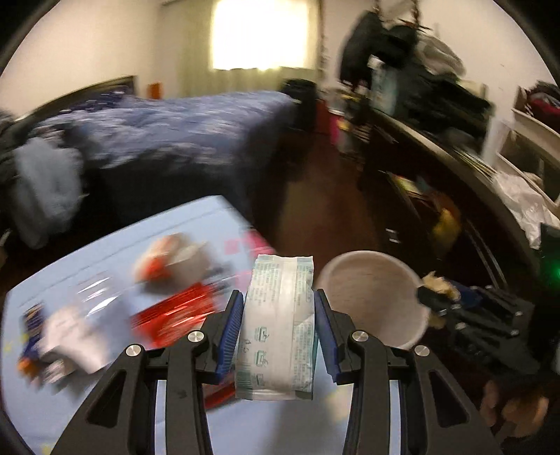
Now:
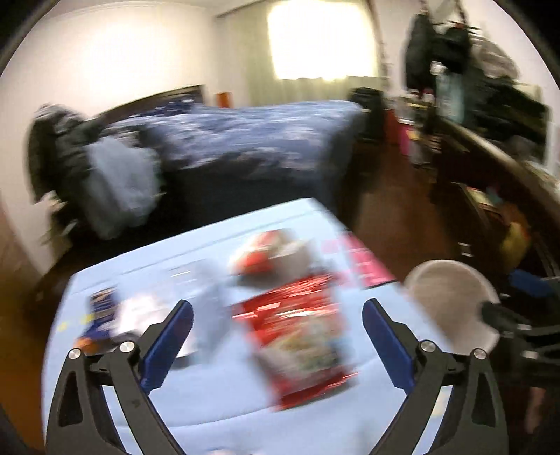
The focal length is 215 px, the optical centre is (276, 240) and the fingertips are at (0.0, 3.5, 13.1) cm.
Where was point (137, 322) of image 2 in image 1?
[60, 338]
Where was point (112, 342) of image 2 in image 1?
[42, 362]
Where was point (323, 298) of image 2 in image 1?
[214, 305]
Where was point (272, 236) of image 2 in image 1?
[171, 241]
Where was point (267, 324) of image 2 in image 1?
[161, 335]
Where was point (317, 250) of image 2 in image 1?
[215, 252]
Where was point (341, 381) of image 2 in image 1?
[233, 392]
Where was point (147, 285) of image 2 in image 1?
[68, 299]
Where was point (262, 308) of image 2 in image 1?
[157, 318]
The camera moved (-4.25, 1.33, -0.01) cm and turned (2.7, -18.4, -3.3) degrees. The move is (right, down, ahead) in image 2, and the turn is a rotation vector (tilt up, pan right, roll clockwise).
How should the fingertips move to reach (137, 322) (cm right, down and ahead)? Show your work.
In image 1: (60, 338)
Lens distortion: too large to triangulate
Depth ≈ 20.2 cm
Right of the camera ≈ -16.4 cm
Down from the camera ≈ 9.6 cm
From the fingertips = (right, down, depth) − fingertips = (-16.4, 9.6, 20.2) − (0.0, 3.5, 13.1) = (-16.4, 6.1, 7.1) cm
Between the fingers? no
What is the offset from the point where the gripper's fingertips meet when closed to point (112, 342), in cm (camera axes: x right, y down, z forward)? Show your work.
In image 1: (42, 362)
Lens distortion: too large to triangulate
Depth ≈ 19.6 cm
Right of the camera ≈ -21.4 cm
Down from the camera ≈ 13.2 cm
From the fingertips = (right, down, depth) − fingertips = (-21.4, 13.2, 19.6) − (0.0, 3.5, 13.1) = (-21.4, 9.7, 6.5) cm
Between the fingers? no
